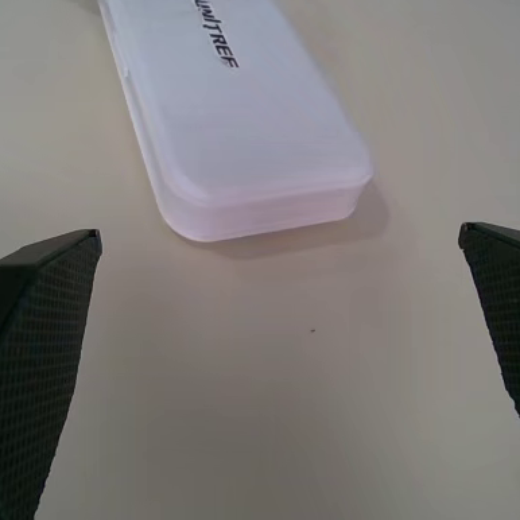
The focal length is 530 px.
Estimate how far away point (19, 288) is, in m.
0.069
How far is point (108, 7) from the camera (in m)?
0.210
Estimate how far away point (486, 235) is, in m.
0.093
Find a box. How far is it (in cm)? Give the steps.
Position in the image: (224, 82)
Edge pixels: (129, 107), (305, 53)
Size in the image = sqrt((305 - 129)^2 + (107 - 53)^2) = 184 px
Real size ≈ 7.1 cm
Depth = focal length * real size / size in the image = 530 * 7.1 / 184 = 20.5 cm
